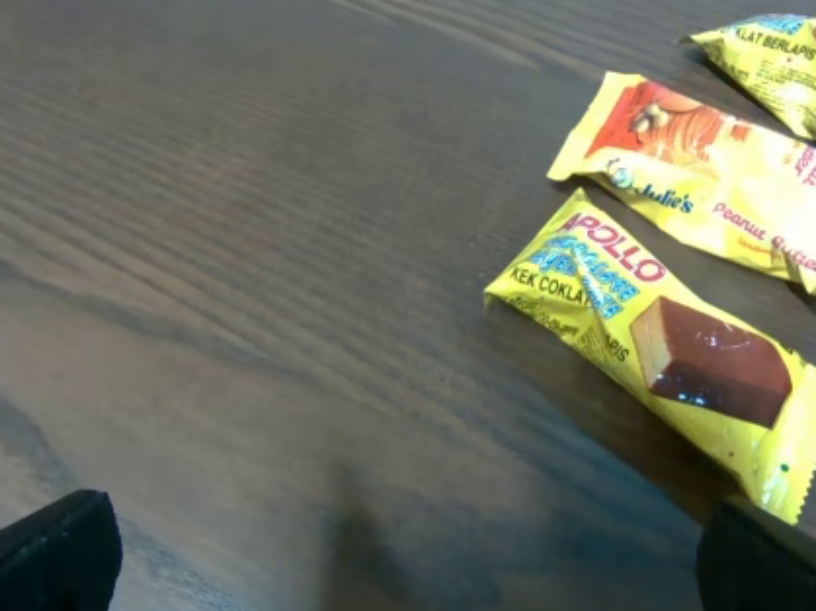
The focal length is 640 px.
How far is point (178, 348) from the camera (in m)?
0.21
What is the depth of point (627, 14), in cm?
31.2
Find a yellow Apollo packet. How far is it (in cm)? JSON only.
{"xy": [719, 379], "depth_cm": 18.2}
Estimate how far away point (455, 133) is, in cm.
26.4
